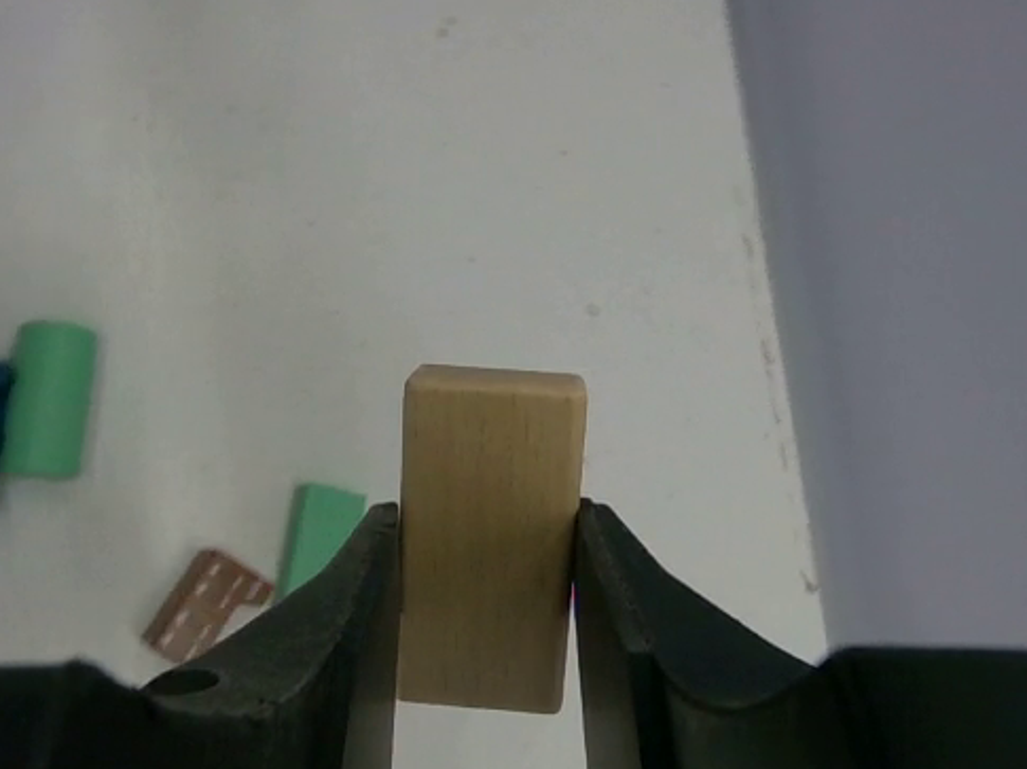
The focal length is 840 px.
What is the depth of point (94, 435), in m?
0.33
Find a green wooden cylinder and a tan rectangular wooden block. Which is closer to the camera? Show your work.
Green wooden cylinder: pixel (56, 350), depth: about 30.8 cm
Tan rectangular wooden block: pixel (494, 439), depth: about 13.7 cm
Depths: 13.7 < 30.8
Answer: tan rectangular wooden block
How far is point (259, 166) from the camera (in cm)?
38.7
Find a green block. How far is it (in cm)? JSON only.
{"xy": [329, 513], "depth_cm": 36.8}
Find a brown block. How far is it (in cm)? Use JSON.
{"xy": [217, 583], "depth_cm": 33.1}
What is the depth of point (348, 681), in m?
0.08
